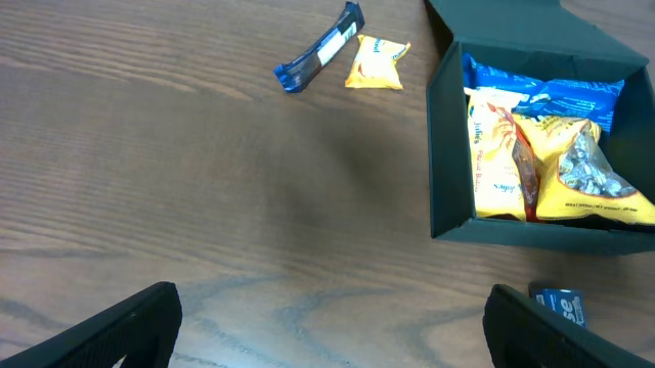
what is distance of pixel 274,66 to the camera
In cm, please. 38.5 cm
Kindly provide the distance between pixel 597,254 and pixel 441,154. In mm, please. 192 mm
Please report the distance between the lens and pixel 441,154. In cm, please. 33.2 cm
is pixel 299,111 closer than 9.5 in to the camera nope
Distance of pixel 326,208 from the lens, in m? 0.332 m
